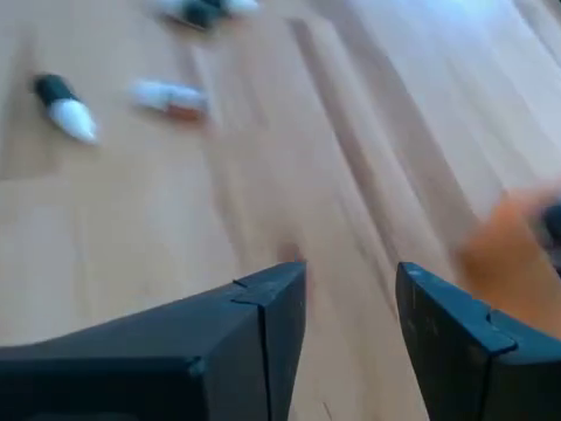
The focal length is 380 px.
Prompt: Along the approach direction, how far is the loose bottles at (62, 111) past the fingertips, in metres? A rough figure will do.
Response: 0.13 metres.

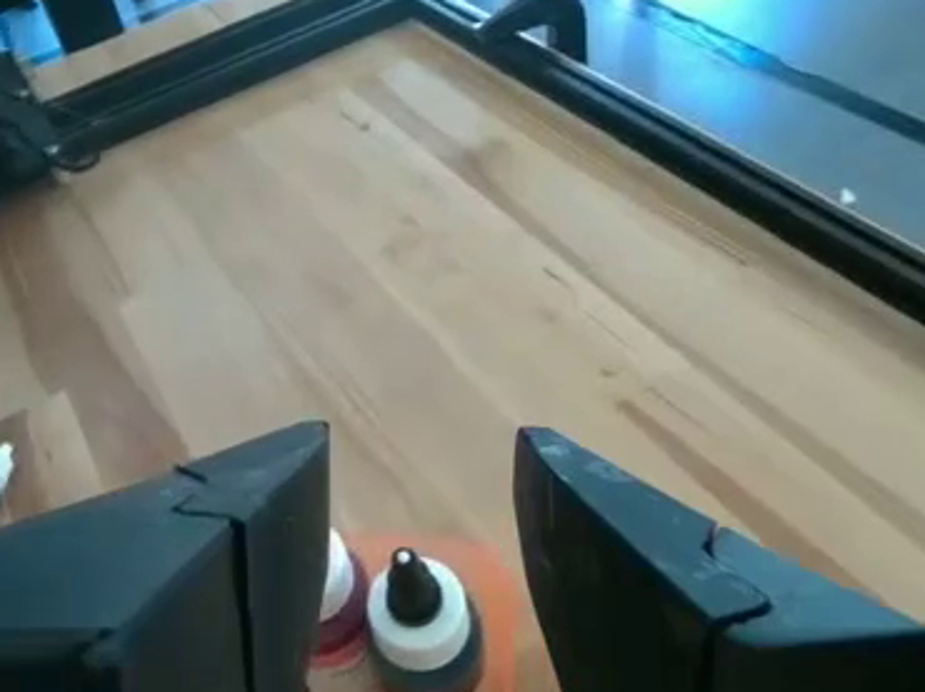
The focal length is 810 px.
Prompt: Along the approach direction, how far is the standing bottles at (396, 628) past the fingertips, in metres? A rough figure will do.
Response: 0.08 metres.

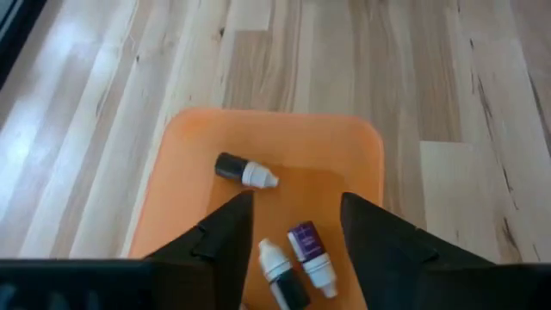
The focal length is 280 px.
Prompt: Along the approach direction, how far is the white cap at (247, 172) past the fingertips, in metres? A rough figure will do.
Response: 0.09 metres.

